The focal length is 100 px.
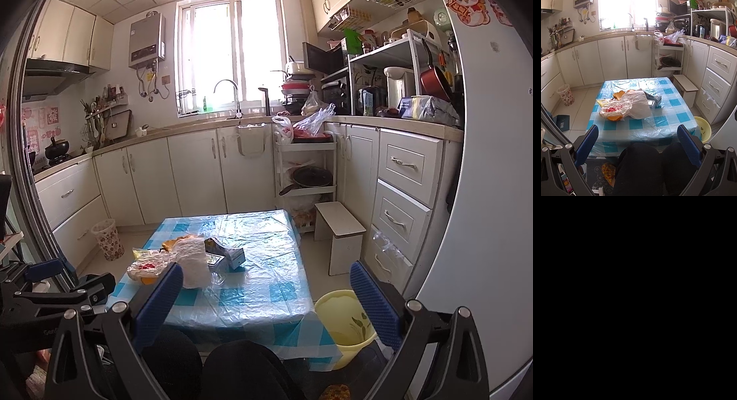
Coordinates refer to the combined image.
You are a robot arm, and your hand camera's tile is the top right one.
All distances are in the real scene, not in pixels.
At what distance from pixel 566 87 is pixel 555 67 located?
0.415 metres

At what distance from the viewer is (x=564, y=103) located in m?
1.100

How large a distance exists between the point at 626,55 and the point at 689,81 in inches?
34.99

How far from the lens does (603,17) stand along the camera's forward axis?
126.5cm

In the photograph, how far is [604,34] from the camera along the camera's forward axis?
140.1cm

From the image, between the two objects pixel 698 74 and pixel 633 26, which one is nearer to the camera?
pixel 698 74

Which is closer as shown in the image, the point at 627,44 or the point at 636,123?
the point at 636,123

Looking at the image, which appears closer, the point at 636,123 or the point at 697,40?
the point at 636,123

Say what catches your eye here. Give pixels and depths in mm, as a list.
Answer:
- yellow wrapper [602,102]: 462 mm
- white stool [685,88]: 936 mm
- patterned waste basket [565,96]: 1053 mm
- white plastic bag [636,104]: 417 mm
- small blue carton [654,101]: 447 mm
- yellow bin [703,128]: 613 mm

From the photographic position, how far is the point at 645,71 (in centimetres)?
143.8

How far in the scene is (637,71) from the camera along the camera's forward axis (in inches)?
55.99

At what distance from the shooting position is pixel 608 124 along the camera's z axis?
16.14 inches

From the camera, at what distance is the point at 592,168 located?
0.561m

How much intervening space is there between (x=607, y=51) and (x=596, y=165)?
4.353ft

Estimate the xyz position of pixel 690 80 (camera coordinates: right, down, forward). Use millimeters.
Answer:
(639, -214, 1074)

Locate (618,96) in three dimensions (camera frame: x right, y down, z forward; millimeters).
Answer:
(-112, -6, 517)

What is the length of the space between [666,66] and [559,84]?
5.328 feet

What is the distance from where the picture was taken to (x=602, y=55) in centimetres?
120.3
